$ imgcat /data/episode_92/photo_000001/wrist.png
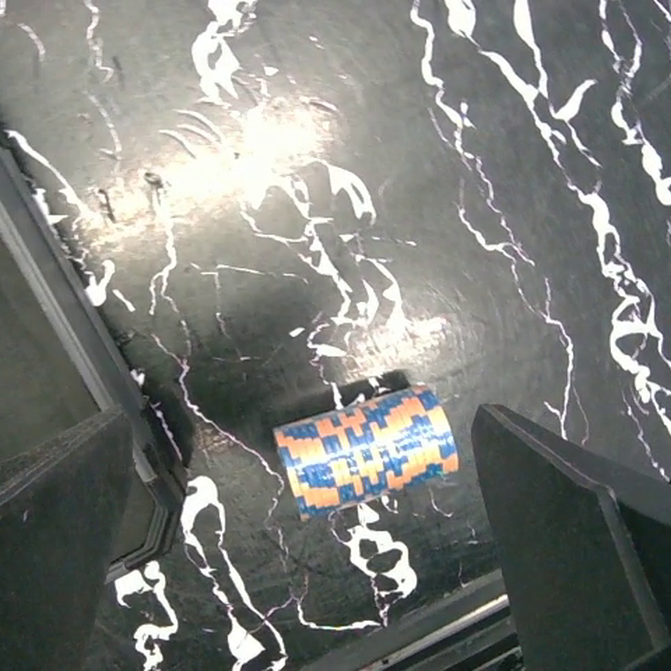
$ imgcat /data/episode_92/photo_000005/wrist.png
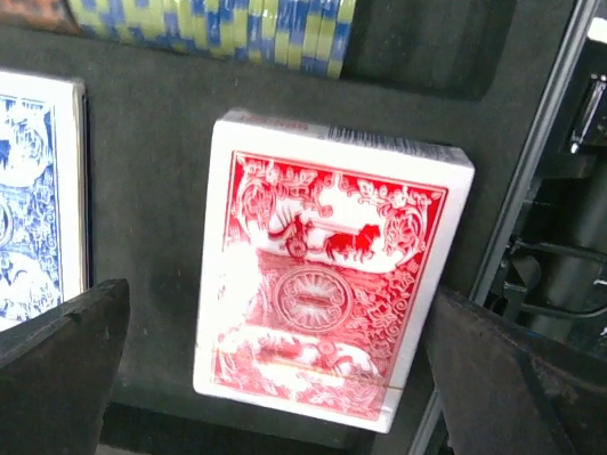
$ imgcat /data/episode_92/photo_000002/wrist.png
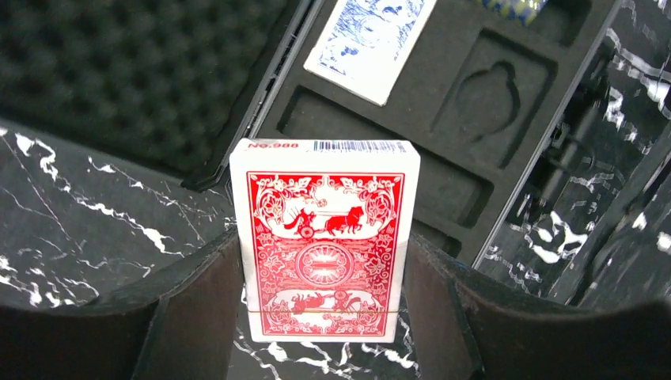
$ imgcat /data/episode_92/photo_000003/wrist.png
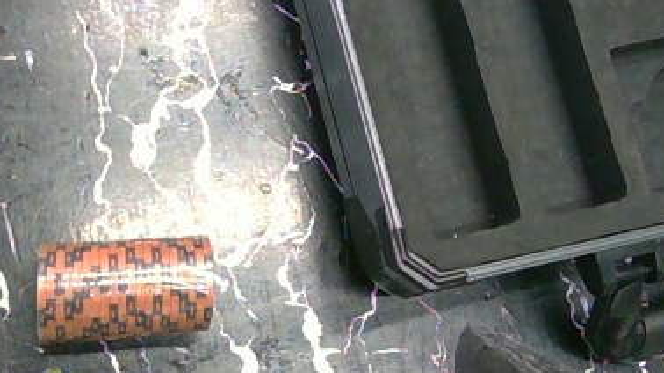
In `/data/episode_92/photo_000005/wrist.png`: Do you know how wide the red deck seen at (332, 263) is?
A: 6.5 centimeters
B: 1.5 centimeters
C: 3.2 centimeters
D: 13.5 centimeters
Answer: A
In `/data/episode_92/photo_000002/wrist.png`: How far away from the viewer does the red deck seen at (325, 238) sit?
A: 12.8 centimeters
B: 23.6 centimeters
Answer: A
